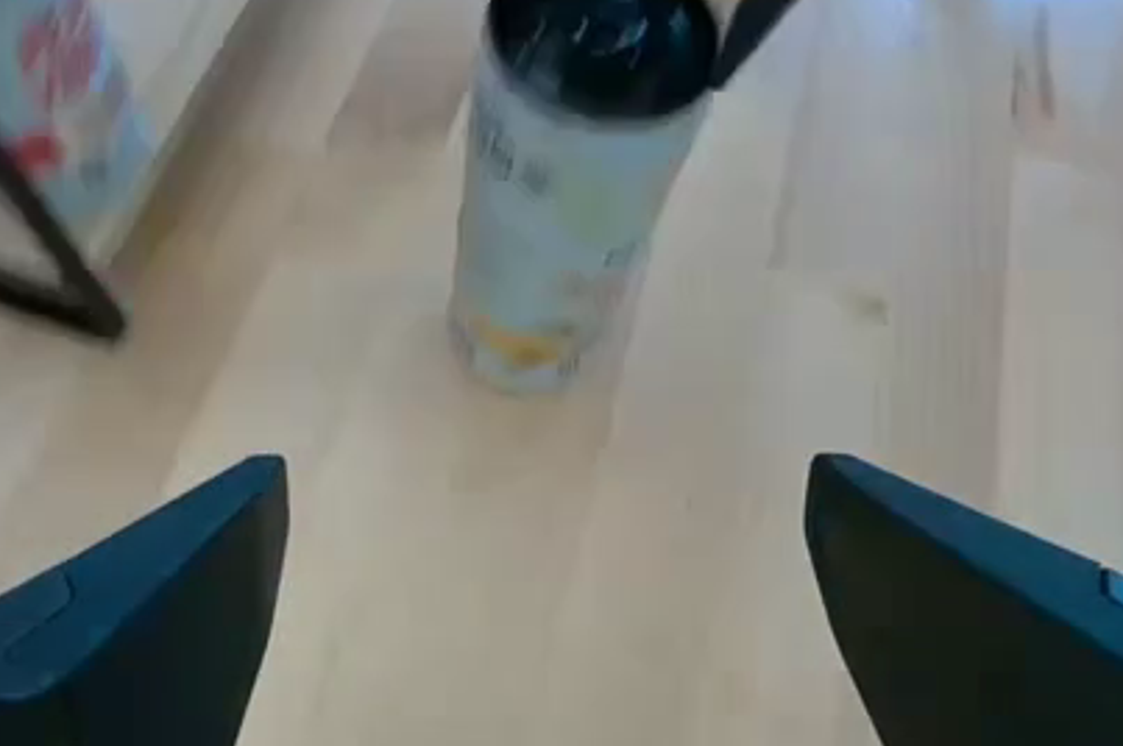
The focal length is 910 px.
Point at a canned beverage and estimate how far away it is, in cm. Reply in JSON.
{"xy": [592, 84], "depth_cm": 19.8}
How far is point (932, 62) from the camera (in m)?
0.41
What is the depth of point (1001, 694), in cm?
7.2
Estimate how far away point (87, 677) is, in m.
0.06
